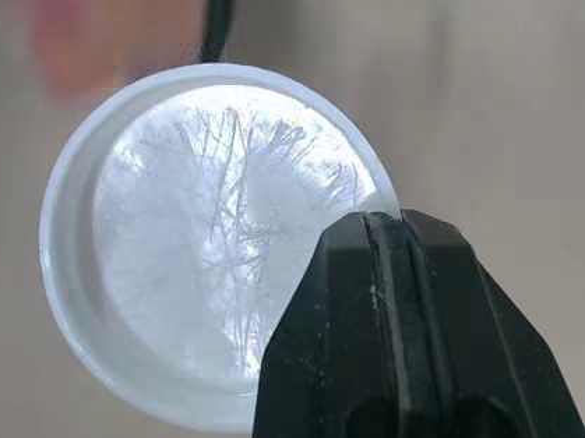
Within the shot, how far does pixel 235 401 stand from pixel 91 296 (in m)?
0.04

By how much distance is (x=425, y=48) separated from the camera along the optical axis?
25.0cm

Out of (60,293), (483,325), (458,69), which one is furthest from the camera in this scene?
(458,69)

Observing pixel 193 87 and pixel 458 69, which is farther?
pixel 458 69

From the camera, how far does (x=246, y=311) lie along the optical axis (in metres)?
0.11

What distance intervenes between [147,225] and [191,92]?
2.8 cm

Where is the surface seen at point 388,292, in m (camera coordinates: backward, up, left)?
(-0.068, -0.009, -0.012)

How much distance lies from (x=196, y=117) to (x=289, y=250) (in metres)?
0.03

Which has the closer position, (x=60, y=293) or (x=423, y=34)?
(x=60, y=293)

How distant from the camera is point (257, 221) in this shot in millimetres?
111

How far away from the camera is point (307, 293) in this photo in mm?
73

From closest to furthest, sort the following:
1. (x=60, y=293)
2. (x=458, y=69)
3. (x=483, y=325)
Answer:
(x=483, y=325) → (x=60, y=293) → (x=458, y=69)

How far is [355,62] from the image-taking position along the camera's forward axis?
243 millimetres

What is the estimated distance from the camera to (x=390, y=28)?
250 millimetres

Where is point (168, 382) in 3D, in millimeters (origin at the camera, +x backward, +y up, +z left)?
(-111, -32, 24)

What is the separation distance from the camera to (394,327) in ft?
0.21

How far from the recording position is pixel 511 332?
6.6 centimetres

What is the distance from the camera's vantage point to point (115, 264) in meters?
0.11

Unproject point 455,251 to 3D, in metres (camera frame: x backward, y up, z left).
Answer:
(-0.074, -0.005, -0.022)

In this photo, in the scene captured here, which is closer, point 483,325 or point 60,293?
point 483,325

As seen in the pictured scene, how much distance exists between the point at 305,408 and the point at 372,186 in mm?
57

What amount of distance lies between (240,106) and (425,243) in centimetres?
5.1
